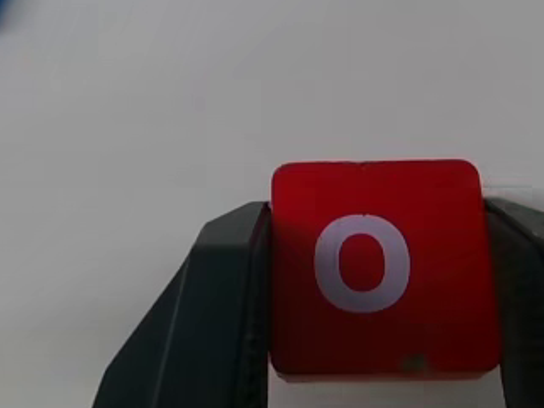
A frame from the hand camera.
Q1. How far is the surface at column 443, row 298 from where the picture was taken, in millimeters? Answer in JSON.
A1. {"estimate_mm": 89}

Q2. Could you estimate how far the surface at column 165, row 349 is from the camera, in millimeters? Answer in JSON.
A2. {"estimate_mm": 67}

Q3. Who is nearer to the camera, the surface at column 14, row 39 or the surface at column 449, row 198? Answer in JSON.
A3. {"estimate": "surface at column 449, row 198"}

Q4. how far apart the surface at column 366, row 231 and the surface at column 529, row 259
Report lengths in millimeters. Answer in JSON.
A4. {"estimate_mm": 23}

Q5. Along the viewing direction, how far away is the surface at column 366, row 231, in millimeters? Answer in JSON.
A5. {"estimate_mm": 92}

